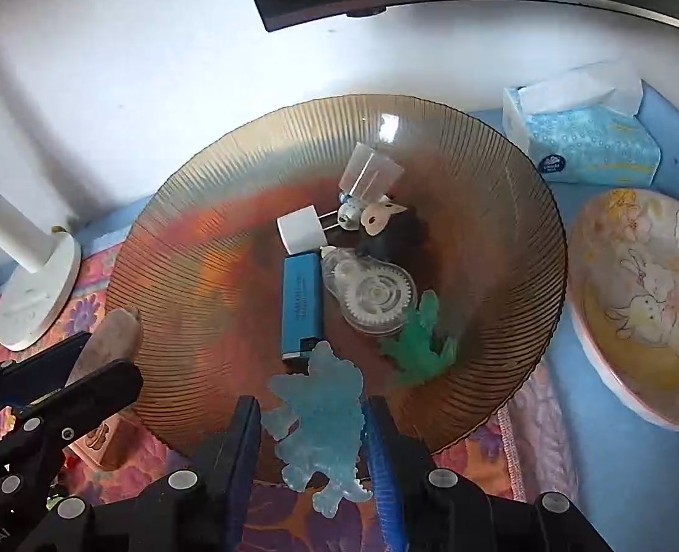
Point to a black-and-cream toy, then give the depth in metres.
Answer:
(386, 225), 0.234 metres

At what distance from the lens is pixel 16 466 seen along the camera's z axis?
7.2cm

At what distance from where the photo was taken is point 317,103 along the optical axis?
0.274 metres

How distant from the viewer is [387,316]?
8.87 inches

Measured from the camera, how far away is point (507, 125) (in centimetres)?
31.9

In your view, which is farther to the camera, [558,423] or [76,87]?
[76,87]

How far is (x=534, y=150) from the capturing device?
26.8 centimetres

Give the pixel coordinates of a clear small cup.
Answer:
[372, 174]

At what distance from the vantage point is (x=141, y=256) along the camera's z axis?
0.779 ft

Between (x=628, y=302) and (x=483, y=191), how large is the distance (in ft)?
0.433

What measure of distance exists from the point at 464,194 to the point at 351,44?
0.181 m

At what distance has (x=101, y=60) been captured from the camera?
0.264 m

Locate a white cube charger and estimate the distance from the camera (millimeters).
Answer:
(300,232), 263 millimeters

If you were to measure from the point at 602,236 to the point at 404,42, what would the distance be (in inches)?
9.29

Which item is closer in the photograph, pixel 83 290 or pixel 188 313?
pixel 188 313

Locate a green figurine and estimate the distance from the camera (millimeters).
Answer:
(420, 343), 197 millimeters

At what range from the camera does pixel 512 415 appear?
186mm

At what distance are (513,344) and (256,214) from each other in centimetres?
22.0

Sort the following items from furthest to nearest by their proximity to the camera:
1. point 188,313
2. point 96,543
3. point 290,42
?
1. point 290,42
2. point 188,313
3. point 96,543

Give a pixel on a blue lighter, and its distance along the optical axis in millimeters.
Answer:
(301,312), 239 millimeters

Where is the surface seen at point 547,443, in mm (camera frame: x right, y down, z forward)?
(118, 89, 173)

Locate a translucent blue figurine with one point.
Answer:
(323, 422)

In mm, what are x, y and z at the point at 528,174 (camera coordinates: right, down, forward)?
(109, -60, 194)
